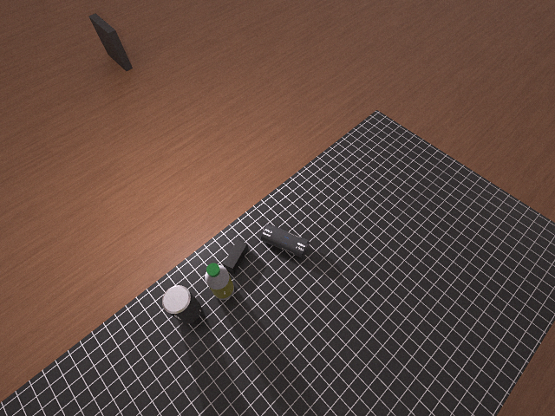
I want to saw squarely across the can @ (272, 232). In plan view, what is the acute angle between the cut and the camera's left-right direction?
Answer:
Approximately 64 degrees.
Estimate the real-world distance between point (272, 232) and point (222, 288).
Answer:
Approximately 213 millimetres.
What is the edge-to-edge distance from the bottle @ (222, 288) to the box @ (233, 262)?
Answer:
Approximately 23 millimetres.
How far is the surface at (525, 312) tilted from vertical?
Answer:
Approximately 90 degrees.
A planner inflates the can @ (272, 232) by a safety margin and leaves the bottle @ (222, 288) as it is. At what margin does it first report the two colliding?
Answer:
Approximately 141 millimetres.
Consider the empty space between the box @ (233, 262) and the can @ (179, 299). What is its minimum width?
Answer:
Approximately 110 millimetres.
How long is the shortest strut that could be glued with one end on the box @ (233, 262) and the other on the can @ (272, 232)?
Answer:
Approximately 42 millimetres.
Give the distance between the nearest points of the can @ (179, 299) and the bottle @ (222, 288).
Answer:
Approximately 43 millimetres.
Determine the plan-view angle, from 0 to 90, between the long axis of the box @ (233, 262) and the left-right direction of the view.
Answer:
Approximately 64 degrees.
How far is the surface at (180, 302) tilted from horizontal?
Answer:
Approximately 1 degree.
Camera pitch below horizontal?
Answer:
Approximately 59 degrees.
